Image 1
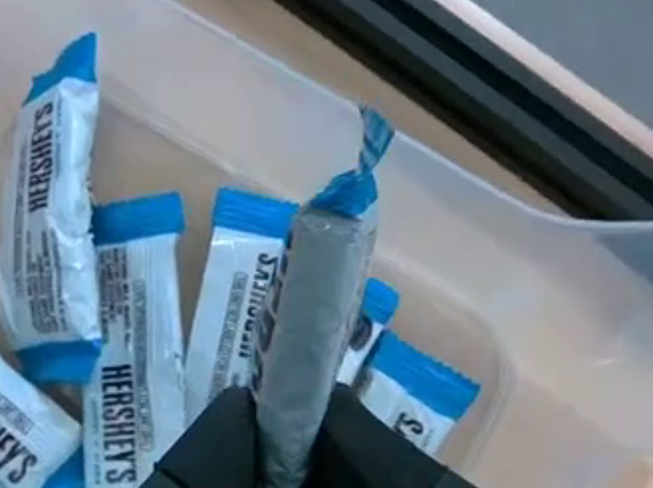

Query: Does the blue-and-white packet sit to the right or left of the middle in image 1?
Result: left
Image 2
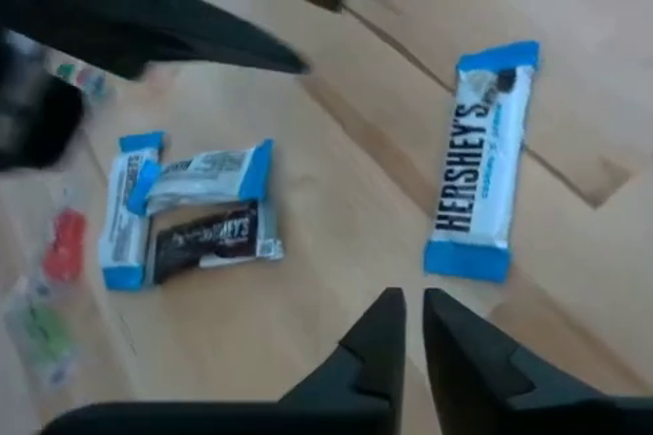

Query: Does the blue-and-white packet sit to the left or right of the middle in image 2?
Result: right
